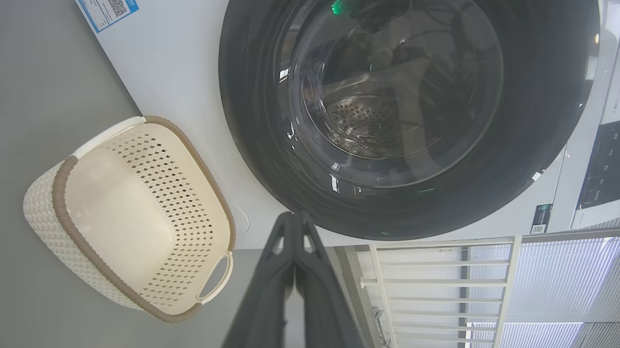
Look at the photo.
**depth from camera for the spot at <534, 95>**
30.4 centimetres

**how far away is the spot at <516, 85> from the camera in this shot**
31.3 centimetres

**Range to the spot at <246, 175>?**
47.5 centimetres

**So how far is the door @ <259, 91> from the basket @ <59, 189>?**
25.1 centimetres

